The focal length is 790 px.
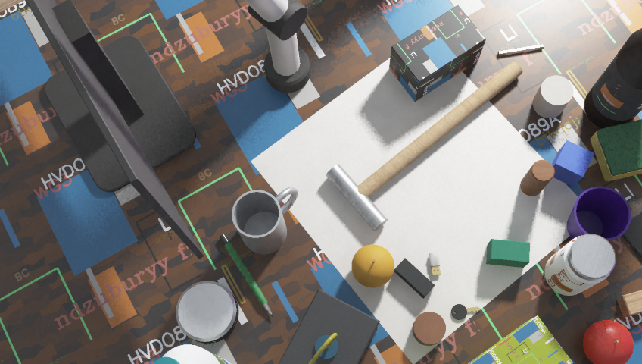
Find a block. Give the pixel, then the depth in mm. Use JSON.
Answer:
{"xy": [414, 277], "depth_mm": 1121}

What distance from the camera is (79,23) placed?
0.963 meters

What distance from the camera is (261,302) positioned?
112.9cm

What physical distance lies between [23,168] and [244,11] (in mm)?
423

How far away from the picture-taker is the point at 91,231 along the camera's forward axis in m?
1.176

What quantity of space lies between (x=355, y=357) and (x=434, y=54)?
454 millimetres

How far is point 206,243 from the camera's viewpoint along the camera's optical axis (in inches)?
45.91

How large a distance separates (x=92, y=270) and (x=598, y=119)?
782mm

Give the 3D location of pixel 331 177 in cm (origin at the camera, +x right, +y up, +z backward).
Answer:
(1.5, 0.7, -116.7)

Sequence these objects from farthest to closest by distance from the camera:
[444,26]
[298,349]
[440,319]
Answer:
[444,26]
[440,319]
[298,349]

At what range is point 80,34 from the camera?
95.8 cm

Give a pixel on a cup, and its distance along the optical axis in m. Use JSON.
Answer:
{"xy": [599, 214], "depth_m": 1.148}

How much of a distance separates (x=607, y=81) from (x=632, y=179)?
0.544ft

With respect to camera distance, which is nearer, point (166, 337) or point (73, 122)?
point (166, 337)

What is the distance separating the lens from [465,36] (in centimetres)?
116.6

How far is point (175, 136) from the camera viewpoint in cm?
120.6

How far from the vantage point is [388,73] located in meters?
1.235

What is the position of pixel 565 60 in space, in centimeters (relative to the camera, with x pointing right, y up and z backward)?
(38.1, 19.0, -123.3)

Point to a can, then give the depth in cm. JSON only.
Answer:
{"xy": [207, 312], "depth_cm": 110.2}

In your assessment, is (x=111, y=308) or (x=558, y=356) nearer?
(x=558, y=356)
